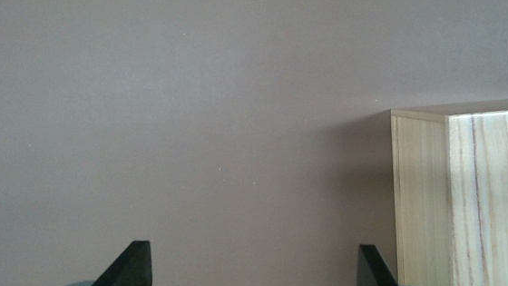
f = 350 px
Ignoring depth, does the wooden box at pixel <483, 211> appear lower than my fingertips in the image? no
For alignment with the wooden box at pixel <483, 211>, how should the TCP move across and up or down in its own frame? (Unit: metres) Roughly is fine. 0.26 m to the right, then 0.05 m down
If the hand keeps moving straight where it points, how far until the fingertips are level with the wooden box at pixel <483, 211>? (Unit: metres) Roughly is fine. 0.25 m
